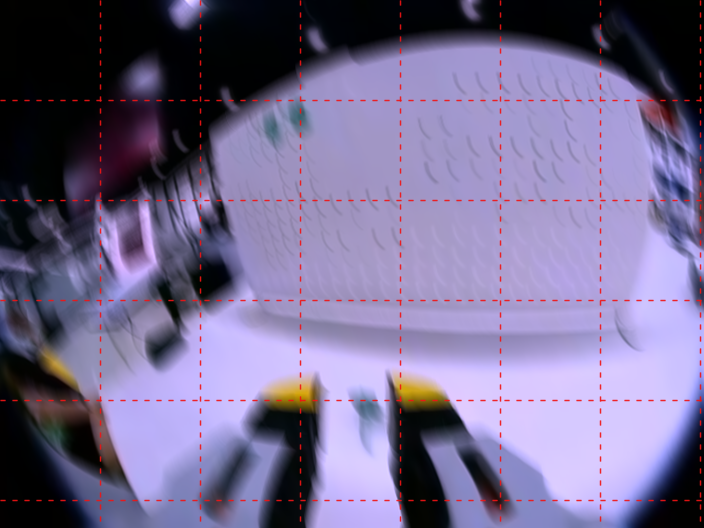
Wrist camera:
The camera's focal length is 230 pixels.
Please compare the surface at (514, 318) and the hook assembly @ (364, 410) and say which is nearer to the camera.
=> the hook assembly @ (364, 410)
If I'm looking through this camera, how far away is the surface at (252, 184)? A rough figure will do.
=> 34 centimeters
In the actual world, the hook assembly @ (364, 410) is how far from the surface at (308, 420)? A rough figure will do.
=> 15 centimeters
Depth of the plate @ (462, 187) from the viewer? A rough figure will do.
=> 23 centimeters
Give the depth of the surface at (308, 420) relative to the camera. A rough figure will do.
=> 7 centimeters
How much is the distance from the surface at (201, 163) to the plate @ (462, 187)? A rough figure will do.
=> 590 centimeters
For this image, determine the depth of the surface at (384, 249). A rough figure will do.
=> 30 centimeters
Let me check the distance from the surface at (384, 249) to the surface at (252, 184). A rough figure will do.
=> 24 centimeters
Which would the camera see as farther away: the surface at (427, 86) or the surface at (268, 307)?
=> the surface at (268, 307)
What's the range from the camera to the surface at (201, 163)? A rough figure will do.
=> 411 centimeters
